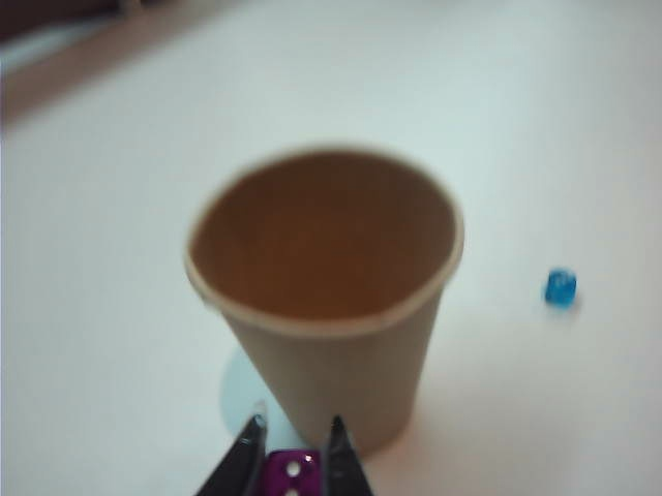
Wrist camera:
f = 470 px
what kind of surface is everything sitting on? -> a plain whitish surface
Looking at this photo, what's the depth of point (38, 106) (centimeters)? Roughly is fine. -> 40
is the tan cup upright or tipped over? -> upright
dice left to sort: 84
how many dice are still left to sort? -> 84 dice
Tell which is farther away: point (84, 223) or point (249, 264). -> point (84, 223)
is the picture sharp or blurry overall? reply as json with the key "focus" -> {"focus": "blurry"}
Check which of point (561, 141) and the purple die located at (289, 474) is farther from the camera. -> point (561, 141)
